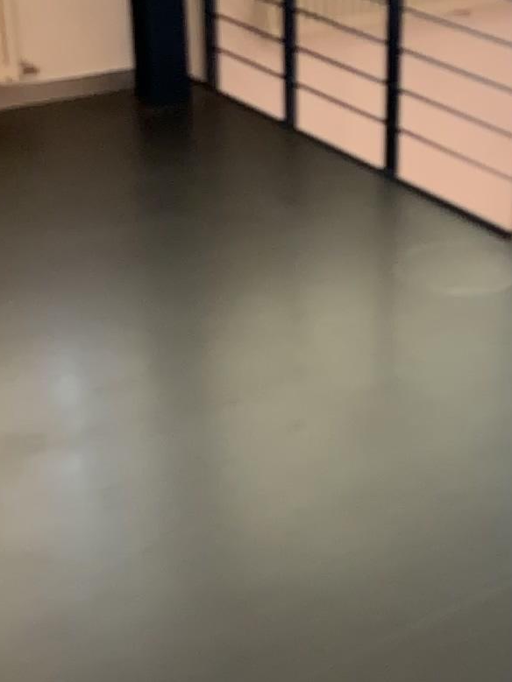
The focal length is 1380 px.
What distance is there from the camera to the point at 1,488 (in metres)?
2.84

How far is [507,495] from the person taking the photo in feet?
9.06

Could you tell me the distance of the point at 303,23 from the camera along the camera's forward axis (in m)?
4.73

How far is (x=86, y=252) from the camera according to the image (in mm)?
3907

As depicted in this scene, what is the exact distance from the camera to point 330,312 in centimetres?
353

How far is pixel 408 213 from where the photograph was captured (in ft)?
13.6

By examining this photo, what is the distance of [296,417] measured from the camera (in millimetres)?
3065

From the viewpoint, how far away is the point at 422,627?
7.91 ft

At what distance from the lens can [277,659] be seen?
235 cm
